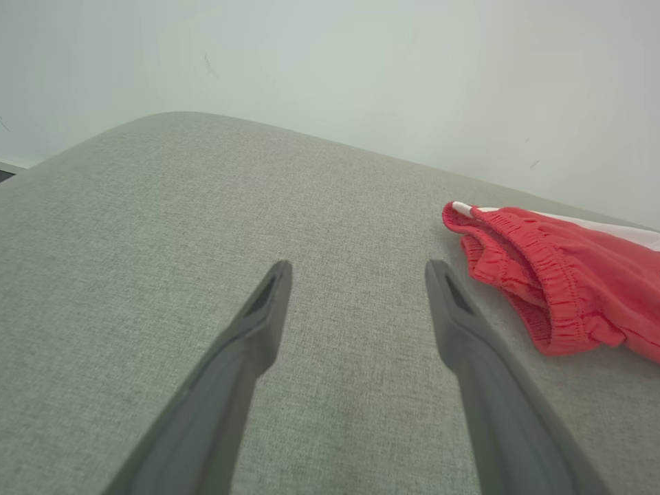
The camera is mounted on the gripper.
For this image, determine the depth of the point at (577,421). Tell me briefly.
Around 16.9 cm.
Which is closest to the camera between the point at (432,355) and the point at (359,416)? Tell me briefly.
I'd say the point at (359,416).
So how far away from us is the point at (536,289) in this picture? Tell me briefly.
It's 20.2 cm away.
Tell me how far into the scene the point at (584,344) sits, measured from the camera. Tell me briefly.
Its depth is about 18.0 cm.
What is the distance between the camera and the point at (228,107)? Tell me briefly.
That's 61.4 cm.
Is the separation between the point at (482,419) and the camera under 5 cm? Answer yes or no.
No.
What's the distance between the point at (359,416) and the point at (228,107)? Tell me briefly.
It's about 59.3 cm.
